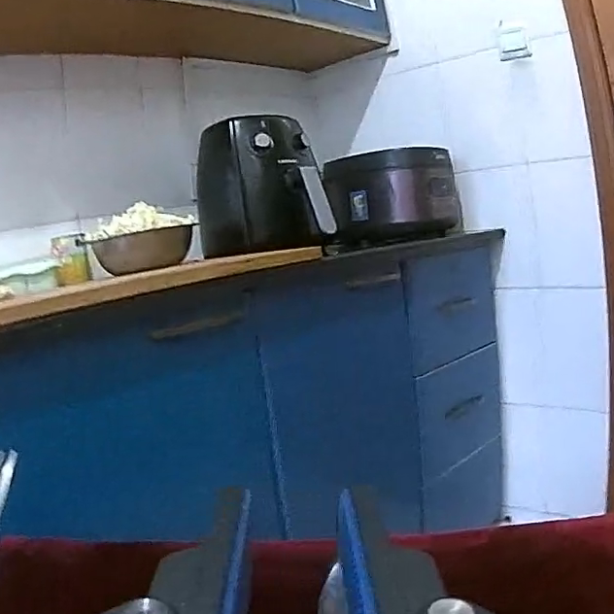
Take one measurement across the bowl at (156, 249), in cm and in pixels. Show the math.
Actual span ≈ 16.7 cm
Edges: (97, 259), (191, 241)
Span in the image = √((191 − 97)² + (259 − 241)²) = 96 px
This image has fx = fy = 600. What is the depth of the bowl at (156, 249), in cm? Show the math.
Depth = focal length × actual span / span in the image = 600 × 16.7 / 96 = 104.4 cm
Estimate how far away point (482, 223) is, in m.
1.391
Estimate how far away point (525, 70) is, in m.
1.203
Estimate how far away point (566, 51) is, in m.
1.119
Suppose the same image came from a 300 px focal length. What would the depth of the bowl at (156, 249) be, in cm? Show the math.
Depth = focal length × actual span / span in the image = 300 × 16.7 / 96 = 52.2 cm
